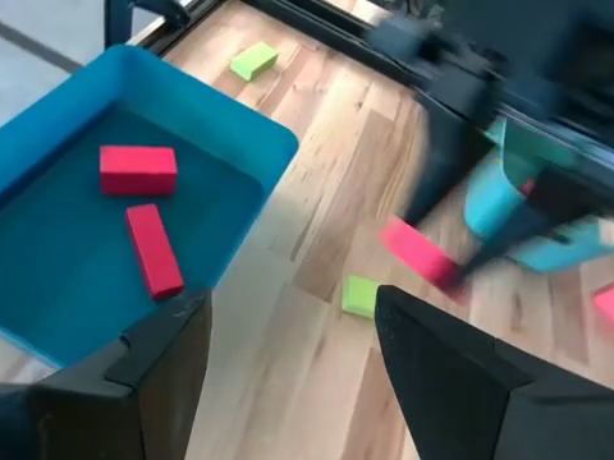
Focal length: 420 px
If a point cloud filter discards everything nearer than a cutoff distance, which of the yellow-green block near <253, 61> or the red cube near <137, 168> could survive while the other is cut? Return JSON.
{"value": "the yellow-green block"}
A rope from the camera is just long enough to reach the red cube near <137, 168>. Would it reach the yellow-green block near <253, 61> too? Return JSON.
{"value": "no"}
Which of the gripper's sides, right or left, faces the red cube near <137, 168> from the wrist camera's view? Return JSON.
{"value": "left"}
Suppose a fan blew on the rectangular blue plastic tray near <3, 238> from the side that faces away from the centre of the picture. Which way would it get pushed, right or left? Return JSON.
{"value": "right"}
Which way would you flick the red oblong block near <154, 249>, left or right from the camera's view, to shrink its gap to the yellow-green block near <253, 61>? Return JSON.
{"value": "right"}
